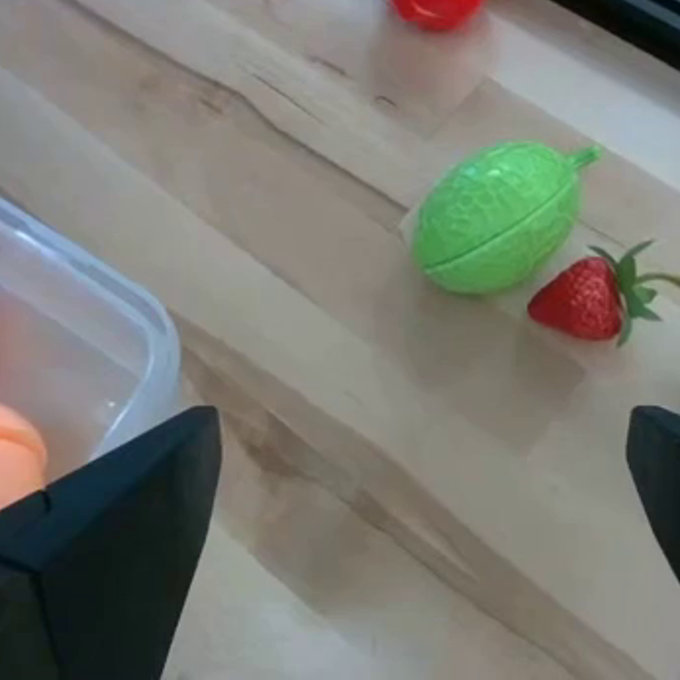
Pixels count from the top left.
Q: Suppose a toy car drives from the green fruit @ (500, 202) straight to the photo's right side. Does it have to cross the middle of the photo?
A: no
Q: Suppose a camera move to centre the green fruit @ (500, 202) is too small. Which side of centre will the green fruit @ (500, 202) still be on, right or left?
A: right
